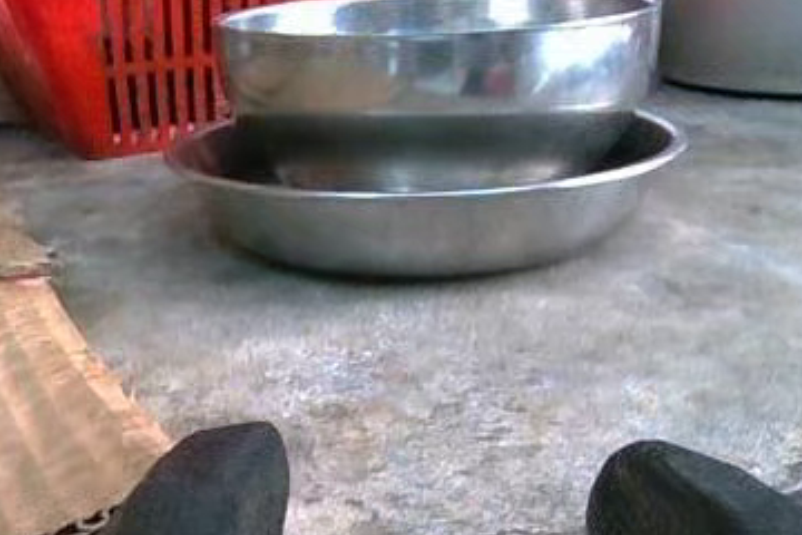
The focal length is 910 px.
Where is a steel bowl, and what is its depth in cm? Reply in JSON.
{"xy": [457, 88], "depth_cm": 24.5}
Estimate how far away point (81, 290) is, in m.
0.26
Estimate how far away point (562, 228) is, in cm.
24.1
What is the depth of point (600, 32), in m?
0.25
